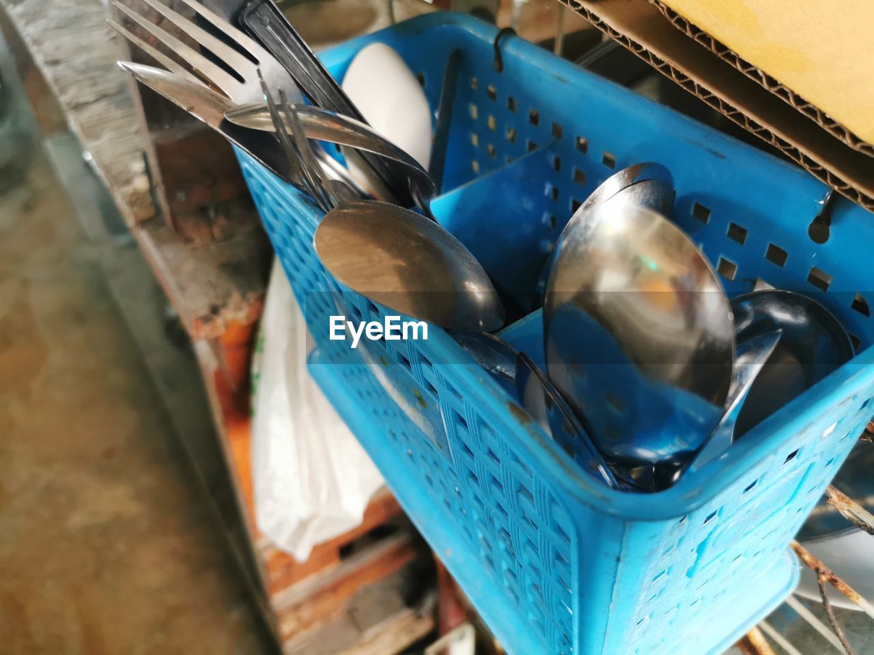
**Question:** Taking depth into account, what's the distance between the white plastic utensil at <387, 108> and the white plastic bag at <299, 439>? (in inches)
**Answer:** About 7.3 inches

**Question:** Is the separation between the white plastic bag and the camera under 10 inches? (yes/no)
**Answer:** No

**Question:** Note to self: check how much farther the white plastic utensil at <387, 108> is from the camera than the fork tine at <155, 53>. (in inches)
**Answer:** About 2.1 inches

**Question:** distance camera the spoon bowl at <638, 331>
(in inches)
**Answer:** About 9.4 inches

**Question:** Report the depth value at the surface at <475, 42>. (in inches)
**Answer:** About 14.7 inches

**Question:** Which is nearer to the camera, would you say: the surface at <561, 379> or the surface at <608, 152>?
**Answer:** The surface at <561, 379>

**Question:** how far away is the surface at <191, 166> from the camera in this shot
(in inches)
**Answer:** About 16.7 inches

